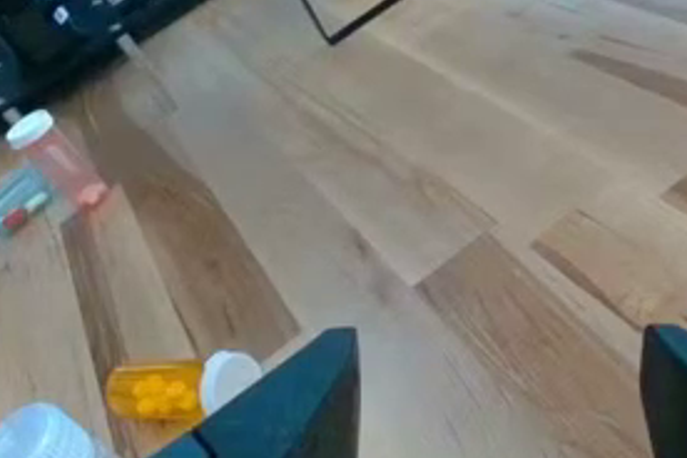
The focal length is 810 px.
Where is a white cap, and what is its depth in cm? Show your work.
Pixel: (235, 359)
Edges: (201, 393), (250, 356)
Size in the image = √((250 − 201)² + (393 − 356)²) = 61 px
Actual size ≈ 2.2 cm
Depth = focal length × actual size / size in the image = 810 × 2.2 / 61 = 29.2 cm
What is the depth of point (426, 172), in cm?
36.6
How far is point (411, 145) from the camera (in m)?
0.388
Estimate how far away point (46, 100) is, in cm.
65.6
